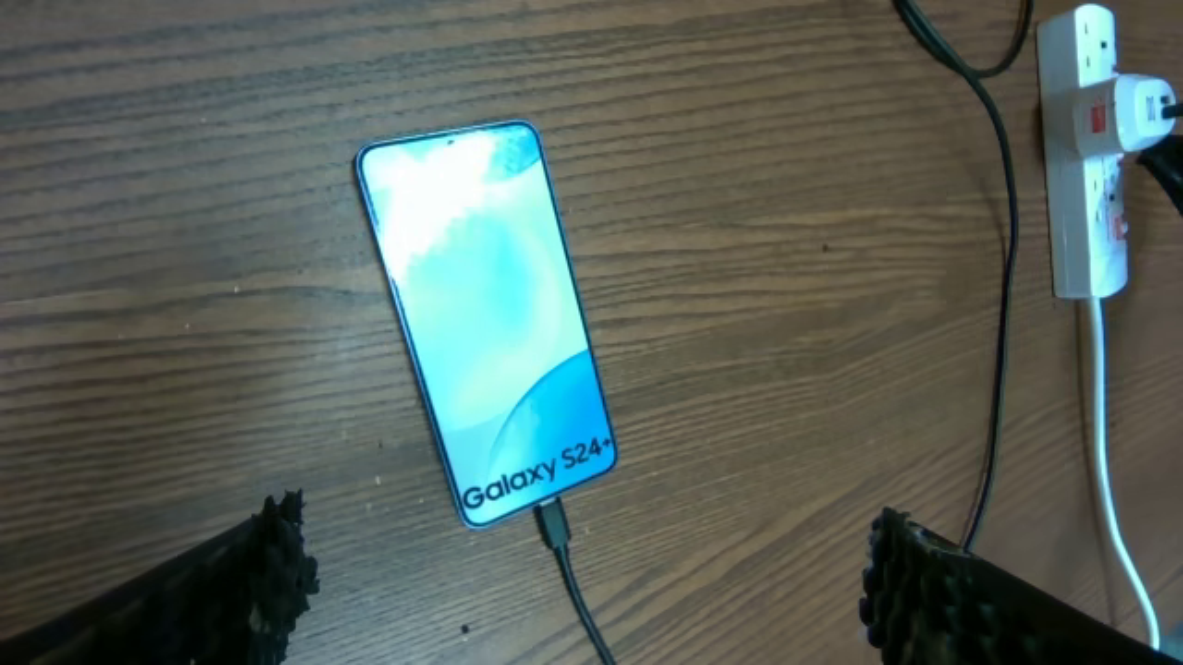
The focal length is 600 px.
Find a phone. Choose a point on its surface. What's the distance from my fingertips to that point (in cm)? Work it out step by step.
Where the fingertips would meet: pixel (587, 546), depth ≈ 9.5 cm
Phone: pixel (457, 193), depth ≈ 23.9 cm
Ahead = object depth − fingertip depth = 23.9 − 9.5 = 14.4 cm
Right of the fingertips ≈ -5.3 cm
Down from the fingertips ≈ -9.0 cm
Total distance = √(ahead² + right² + down²) = √(14.4² + (-5.3)² + (-9.0)²) = 17.8 cm
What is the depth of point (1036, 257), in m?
0.442
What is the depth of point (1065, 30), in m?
0.418
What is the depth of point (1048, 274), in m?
0.451
